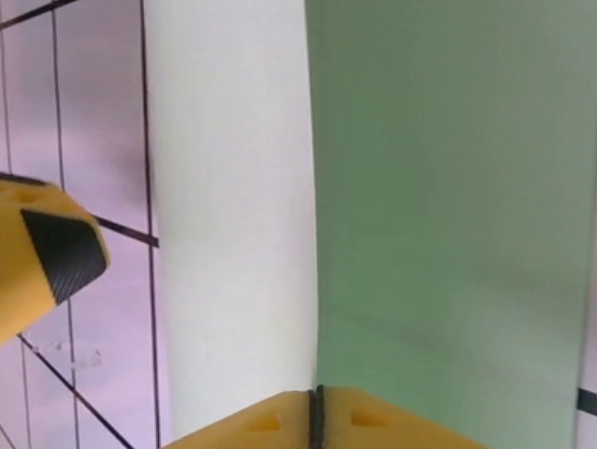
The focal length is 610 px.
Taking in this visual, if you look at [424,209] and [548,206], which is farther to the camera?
[424,209]

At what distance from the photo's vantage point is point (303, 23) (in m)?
0.151

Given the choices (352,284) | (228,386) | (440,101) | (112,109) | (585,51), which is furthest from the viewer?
(112,109)

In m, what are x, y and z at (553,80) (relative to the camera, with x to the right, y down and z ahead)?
(0.044, -0.025, 0.103)

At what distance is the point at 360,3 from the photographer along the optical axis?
0.135 metres

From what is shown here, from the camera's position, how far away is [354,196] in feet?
0.474

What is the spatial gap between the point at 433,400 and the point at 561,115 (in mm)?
67

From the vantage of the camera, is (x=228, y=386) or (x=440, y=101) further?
(x=228, y=386)

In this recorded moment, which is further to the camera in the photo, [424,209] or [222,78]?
[222,78]

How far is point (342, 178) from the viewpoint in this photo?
0.147 metres

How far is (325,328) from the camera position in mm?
158

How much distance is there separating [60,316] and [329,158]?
0.240 metres

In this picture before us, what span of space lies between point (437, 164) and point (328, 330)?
0.056 metres

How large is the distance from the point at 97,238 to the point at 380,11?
9.4 centimetres

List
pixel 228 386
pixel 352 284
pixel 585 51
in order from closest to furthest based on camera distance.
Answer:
pixel 585 51 → pixel 352 284 → pixel 228 386

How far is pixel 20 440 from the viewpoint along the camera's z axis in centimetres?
44.0

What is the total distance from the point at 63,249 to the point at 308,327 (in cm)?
7.0

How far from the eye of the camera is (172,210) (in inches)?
8.56

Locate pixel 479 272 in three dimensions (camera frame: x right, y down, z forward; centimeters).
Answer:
(3.6, 0.9, 12.0)

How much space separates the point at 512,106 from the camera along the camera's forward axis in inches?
4.32

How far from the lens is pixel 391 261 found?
0.451 feet

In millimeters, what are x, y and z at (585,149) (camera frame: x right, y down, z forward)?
(48, -13, 100)
